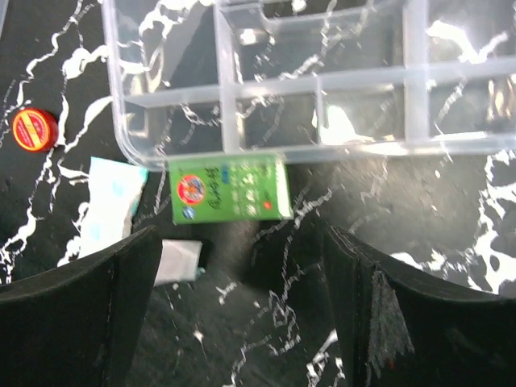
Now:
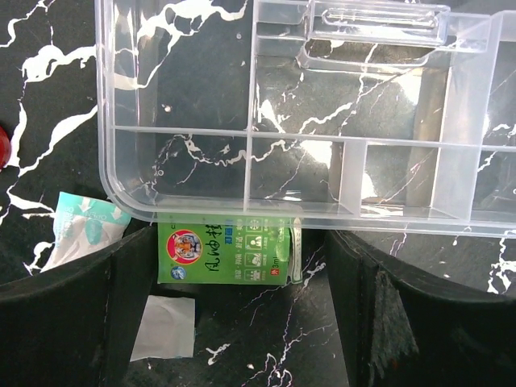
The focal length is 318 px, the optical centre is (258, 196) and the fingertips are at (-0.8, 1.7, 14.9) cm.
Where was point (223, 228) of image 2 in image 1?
[219, 170]
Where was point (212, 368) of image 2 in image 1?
[223, 307]
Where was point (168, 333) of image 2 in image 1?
[177, 264]
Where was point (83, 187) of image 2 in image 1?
[110, 154]
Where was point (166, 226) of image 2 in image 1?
[175, 173]
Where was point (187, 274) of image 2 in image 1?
[195, 213]
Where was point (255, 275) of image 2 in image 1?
[250, 209]
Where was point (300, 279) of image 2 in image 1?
[291, 215]
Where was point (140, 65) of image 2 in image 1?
[145, 53]
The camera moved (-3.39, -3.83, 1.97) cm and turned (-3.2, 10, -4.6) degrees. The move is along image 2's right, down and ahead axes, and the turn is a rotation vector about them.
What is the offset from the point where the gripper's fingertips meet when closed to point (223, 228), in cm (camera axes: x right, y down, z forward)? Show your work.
Same point in image 1: (219, 170)
Lens distortion: small
With the camera's turn undone = (219, 170) rotated by (3.2, -10, 4.6) degrees = (164, 145)
Shift in y = 145 - 228 = -83 px
Pixels from centre = 145 - 196 = -51 px
Depth = (focal length × move down - pixels from centre × move ahead) / shift = (318 × (-3.83) - (-51) × 1.97) / (-83) = (-1217.94 - (-100.47)) / (-83) = -1117.47 / (-83) = 13.5 cm
Right of the camera = (x - centre x) × depth / focal length = (223 - 258) × 13.5 / 318 = -1.5 cm
Down from the camera = (y - centre y) × depth / focal length = (228 - 196) × 13.5 / 318 = 1.4 cm
Offset = (right, down, depth) - fingertips = (-1.5, 1.4, 13.5) - (-0.8, 1.7, 14.9) = (-0.7, -0.3, -1.4) cm
Would closing now pinch that exact spot? maybe
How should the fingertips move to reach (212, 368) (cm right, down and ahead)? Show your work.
Same point in image 1: (223, 307)
Lens distortion: small
With the camera's turn undone = (223, 307) rotated by (3.2, -10, 4.6) degrees = (158, 286)
Shift in y = 286 - 368 = -82 px
Pixels from centre = 286 - 196 = 90 px
Depth = (focal length × move down - pixels from centre × move ahead) / shift = (318 × (-3.83) - 90 × 1.97) / (-82) = (-1217.94 - 177.3) / (-82) = -1395.24 / (-82) = 17.0 cm
Right of the camera = (x - centre x) × depth / focal length = (212 - 258) × 17.0 / 318 = -2.5 cm
Down from the camera = (y - centre y) × depth / focal length = (368 - 196) × 17.0 / 318 = 9.2 cm
Offset = (right, down, depth) - fingertips = (-2.5, 9.2, 17.0) - (-0.8, 1.7, 14.9) = (-1.7, 7.5, 2.1) cm
Would closing now pinch that exact spot? no
